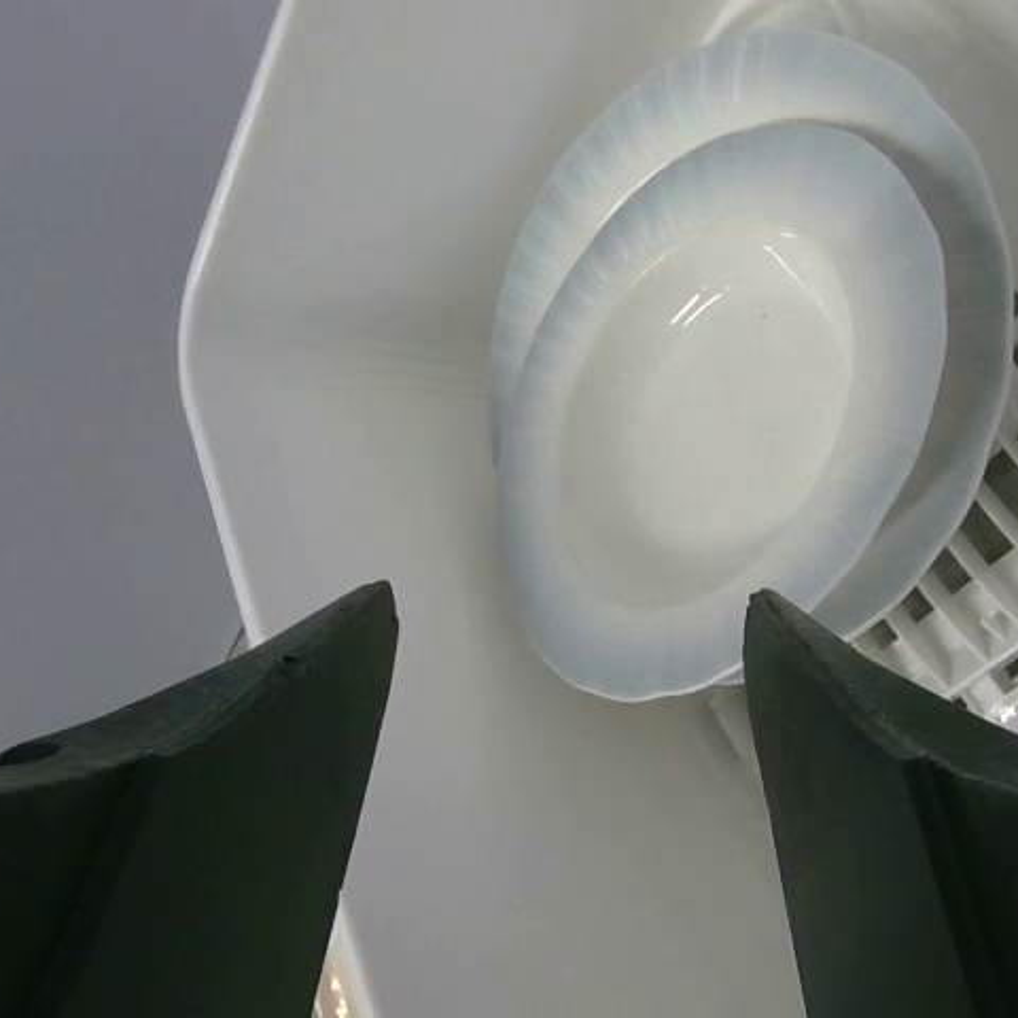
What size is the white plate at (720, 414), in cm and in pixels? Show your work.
Actual size: about 19.0 cm
Edge pixels: (563, 675), (871, 147)
Size in pixels = sqrt((871 - 563)^2 + (675 - 147)^2) = 611 px
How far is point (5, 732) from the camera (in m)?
0.686
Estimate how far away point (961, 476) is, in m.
0.212
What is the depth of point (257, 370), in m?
0.335
